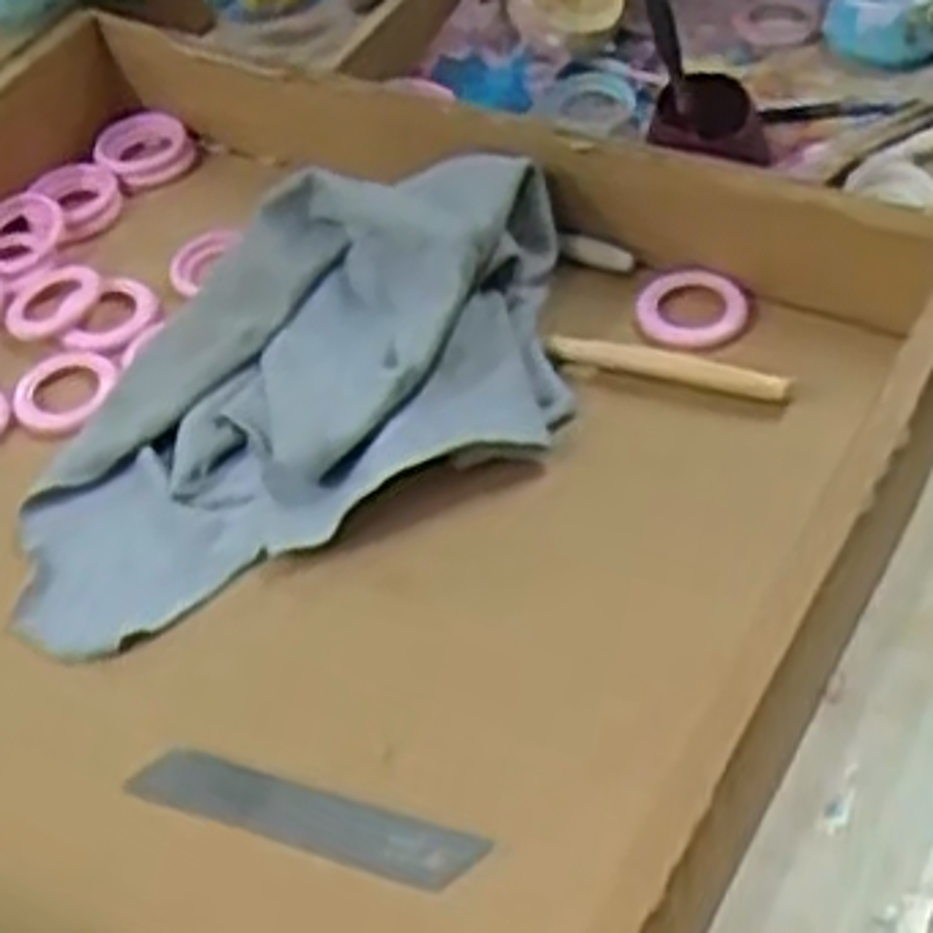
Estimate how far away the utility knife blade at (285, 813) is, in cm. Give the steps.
Opposite edges: (140, 768), (472, 869)
Physical size ≈ 9.2 cm
Size in pixels = √((472 − 140)² + (869 − 768)²) = 347 px
Focal length ≈ 1680 px
Distance = focal length × physical size / size in pixels = 1680 × 9.2 / 347 = 44.5 cm
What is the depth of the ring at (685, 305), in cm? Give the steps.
Opposite edges: (633, 310), (751, 310)
Physical size ≈ 4.1 cm
Size in pixels = 751 − 633 = 118 px
Distance = focal length × physical size / size in pixels = 1680 × 4.1 / 118 = 58.4 cm
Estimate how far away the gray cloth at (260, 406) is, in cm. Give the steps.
Opposite edges: (20, 509), (557, 258)
Physical size ≈ 19.0 cm
Size in pixels = √((557 − 20)² + (509 − 258)²) = 593 px
Distance = focal length × physical size / size in pixels = 1680 × 19.0 / 593 = 53.8 cm
